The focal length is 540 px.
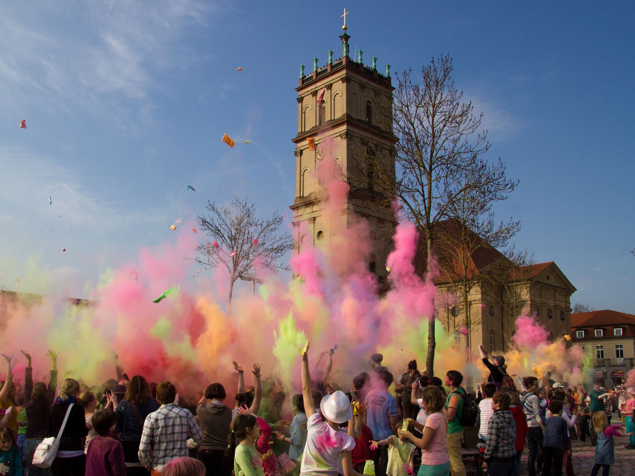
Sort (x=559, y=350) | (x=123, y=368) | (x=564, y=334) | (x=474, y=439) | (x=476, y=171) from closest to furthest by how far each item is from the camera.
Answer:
(x=474, y=439)
(x=123, y=368)
(x=476, y=171)
(x=559, y=350)
(x=564, y=334)

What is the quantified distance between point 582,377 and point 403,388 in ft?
91.9

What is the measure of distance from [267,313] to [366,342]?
5272 millimetres

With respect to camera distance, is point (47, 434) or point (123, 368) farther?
point (123, 368)

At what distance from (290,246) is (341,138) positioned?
15.8 metres

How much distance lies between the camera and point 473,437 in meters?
9.33

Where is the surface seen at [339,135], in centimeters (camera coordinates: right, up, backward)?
(180, 845, -4427)

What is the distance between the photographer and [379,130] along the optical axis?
1744 inches

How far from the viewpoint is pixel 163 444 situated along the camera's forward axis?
5.50 metres

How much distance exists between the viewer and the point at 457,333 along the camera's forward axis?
3917 centimetres

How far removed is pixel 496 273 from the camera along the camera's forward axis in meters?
26.0

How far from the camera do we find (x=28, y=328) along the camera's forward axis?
13355 millimetres

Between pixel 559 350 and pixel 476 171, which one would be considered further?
pixel 559 350

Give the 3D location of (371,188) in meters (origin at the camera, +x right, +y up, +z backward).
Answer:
(2.16, 1.97, -21.54)

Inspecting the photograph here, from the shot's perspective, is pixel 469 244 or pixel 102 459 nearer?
pixel 102 459

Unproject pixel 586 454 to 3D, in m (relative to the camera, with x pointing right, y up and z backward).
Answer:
(7.10, -5.70, -14.26)

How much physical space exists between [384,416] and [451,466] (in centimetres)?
106

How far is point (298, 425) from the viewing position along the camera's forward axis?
273 inches

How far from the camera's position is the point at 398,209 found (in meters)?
19.4

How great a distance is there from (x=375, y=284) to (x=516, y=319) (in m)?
20.6

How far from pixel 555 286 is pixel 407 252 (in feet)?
145

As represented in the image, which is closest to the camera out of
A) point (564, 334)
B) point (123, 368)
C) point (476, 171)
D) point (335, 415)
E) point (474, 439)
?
point (335, 415)

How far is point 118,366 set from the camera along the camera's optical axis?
1125cm
